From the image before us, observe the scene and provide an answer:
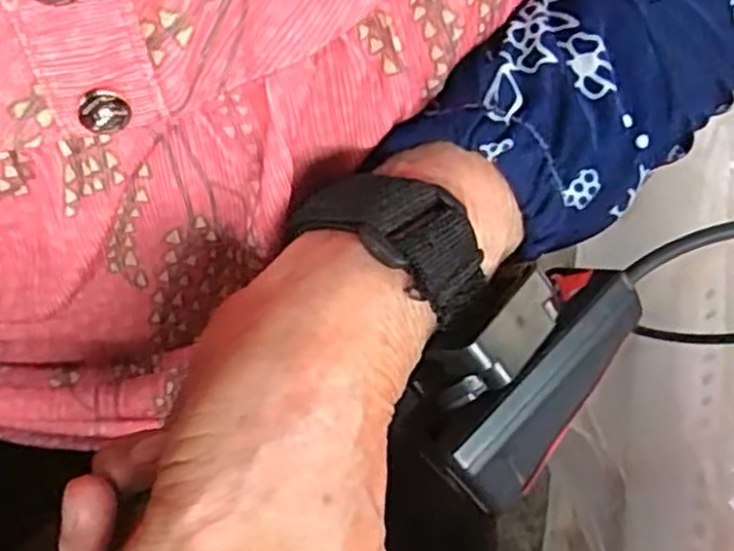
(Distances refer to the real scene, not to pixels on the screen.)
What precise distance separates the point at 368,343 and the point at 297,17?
0.076 m

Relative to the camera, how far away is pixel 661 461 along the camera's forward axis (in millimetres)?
451

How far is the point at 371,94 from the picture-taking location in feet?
0.676

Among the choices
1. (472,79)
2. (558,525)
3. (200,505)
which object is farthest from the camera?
(558,525)

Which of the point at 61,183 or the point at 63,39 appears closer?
the point at 63,39

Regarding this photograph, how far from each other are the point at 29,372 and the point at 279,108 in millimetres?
155

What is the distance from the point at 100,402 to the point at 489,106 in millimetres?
194

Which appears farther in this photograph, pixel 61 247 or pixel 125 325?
pixel 125 325

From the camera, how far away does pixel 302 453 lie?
0.167m

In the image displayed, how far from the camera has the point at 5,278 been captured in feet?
0.774

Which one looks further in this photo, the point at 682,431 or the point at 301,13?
the point at 682,431

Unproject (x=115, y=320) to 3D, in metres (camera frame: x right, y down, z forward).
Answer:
(-0.085, 0.015, 0.260)

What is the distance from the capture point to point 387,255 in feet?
0.589

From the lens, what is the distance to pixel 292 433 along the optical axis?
16.6 centimetres

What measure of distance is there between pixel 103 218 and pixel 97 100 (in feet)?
0.126

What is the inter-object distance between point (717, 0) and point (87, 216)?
195 millimetres

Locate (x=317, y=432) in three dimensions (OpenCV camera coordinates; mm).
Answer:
(-11, 34, 167)

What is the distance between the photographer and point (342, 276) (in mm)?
178

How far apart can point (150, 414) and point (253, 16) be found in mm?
184

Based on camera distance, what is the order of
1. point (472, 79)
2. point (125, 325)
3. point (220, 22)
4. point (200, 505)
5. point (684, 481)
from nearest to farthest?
1. point (200, 505)
2. point (220, 22)
3. point (472, 79)
4. point (125, 325)
5. point (684, 481)

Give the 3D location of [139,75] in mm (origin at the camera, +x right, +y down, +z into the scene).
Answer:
(-55, -48, 185)

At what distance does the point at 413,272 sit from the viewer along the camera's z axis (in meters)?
0.180

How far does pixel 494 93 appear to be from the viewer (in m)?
0.209
